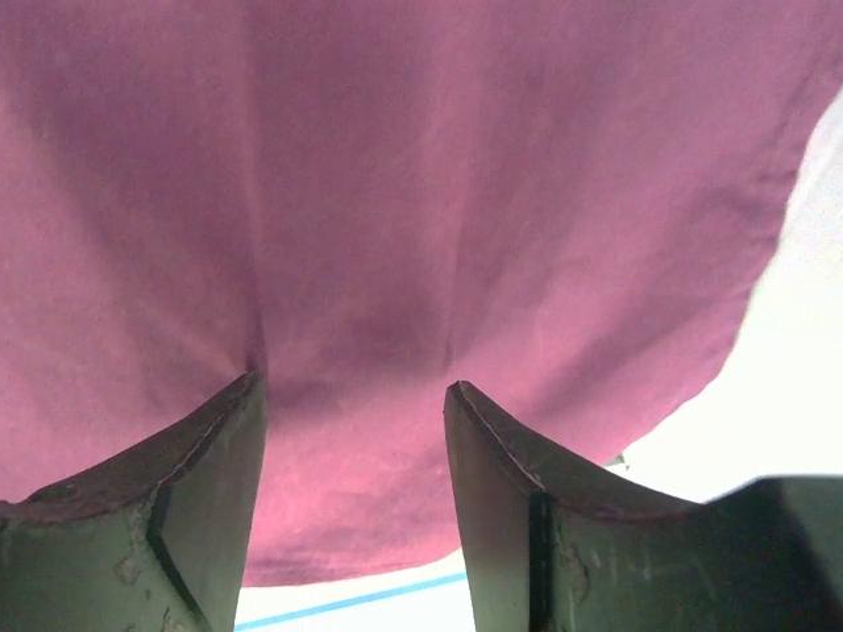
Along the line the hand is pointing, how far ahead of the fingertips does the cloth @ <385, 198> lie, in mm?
The cloth @ <385, 198>: 21 mm.
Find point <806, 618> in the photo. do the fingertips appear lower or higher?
The fingertips are higher in the photo.
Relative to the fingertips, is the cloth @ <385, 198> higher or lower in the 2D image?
In the 2D image, the cloth @ <385, 198> appears higher than the fingertips.
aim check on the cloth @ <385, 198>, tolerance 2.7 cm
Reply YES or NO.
NO
